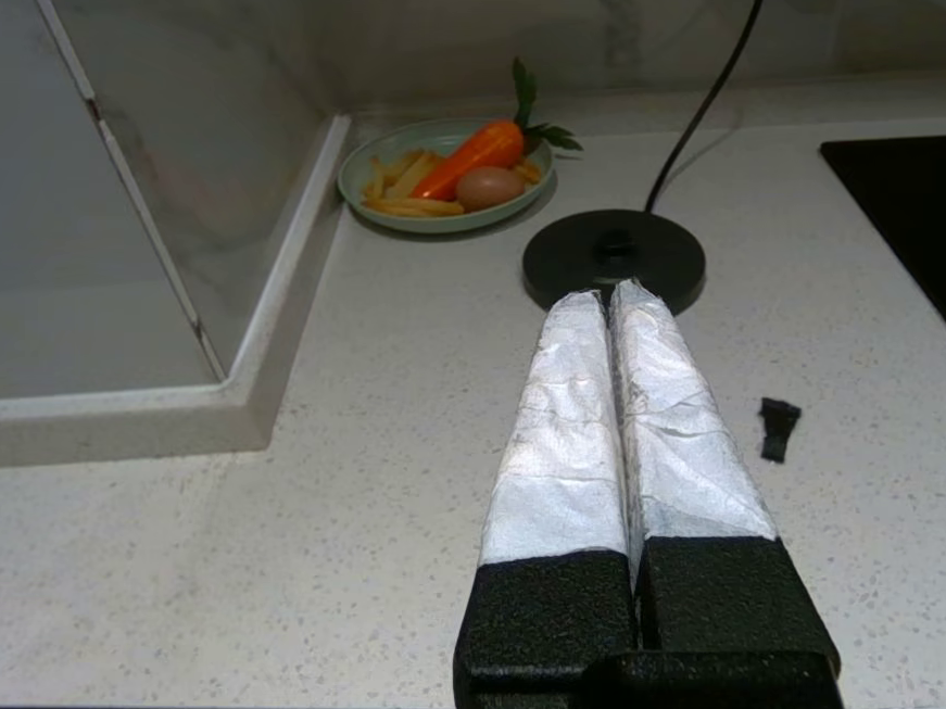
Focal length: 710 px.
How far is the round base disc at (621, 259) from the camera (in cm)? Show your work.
Real size: about 14.2 cm
Opposite edges: (524, 256), (705, 263)
Size in pixels = sqrt((705 - 524)^2 + (263 - 256)^2) = 181 px
Depth = focal length * real size / size in pixels = 710 * 14.2 / 181 = 55.7 cm
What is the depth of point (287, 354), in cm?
49.0
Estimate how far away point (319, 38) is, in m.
0.69
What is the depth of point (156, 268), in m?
0.36
